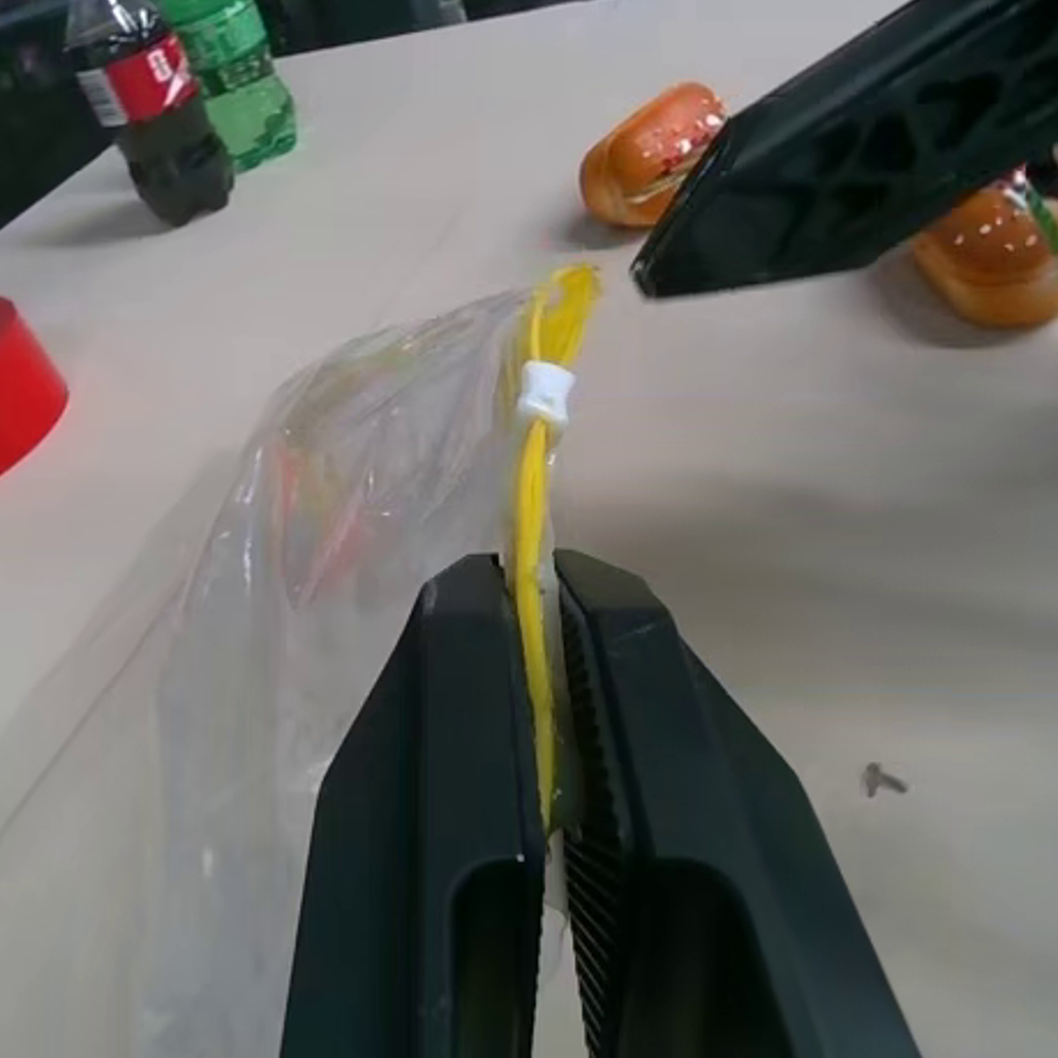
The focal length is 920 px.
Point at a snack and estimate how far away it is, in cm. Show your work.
Position in the image: (631, 174)
Opposite edges: (600, 219), (692, 83)
Apparent span = √((692 − 600)² + (219 − 83)²) = 164 px
Actual span ≈ 6.7 cm
Depth = focal length × actual span / apparent span = 920 × 6.7 / 164 = 37.6 cm
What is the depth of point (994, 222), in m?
0.253
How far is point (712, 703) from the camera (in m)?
0.070
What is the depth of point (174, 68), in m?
0.488
